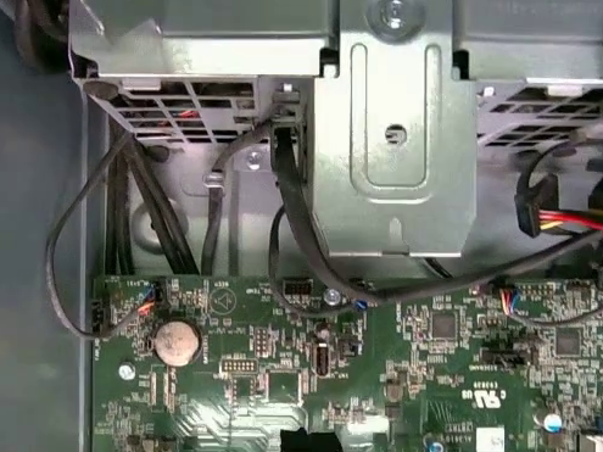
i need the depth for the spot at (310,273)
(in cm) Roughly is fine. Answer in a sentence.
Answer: The camera is separated from the spot at (310,273) by 23 centimeters.
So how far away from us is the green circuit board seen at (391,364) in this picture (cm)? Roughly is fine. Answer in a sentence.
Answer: The range from the camera to the green circuit board seen at (391,364) is 22 centimeters.
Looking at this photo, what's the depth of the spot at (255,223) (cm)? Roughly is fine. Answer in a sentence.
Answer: From the viewpoint of this photo, the spot at (255,223) is 24 centimeters away.
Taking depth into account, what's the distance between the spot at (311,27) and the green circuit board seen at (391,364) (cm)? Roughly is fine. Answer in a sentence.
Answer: The Euclidean distance from the spot at (311,27) to the green circuit board seen at (391,364) measures 15 centimeters.
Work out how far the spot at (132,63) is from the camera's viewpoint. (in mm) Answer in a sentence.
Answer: Looking through the camera, the spot at (132,63) is about 144 millimeters away.
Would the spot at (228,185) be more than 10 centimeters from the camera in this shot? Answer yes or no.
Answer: Yes
